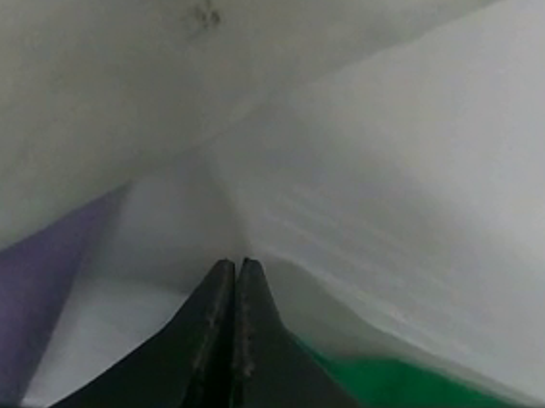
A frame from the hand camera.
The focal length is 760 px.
> Let me know the depth of point (395, 380).
16.6 centimetres
> How far would I have to move to get from point (145, 147) to point (395, 380) in a straight line?
8.8 centimetres
> Measure the straight-line distance from point (70, 112) to point (320, 102).
5.8 centimetres
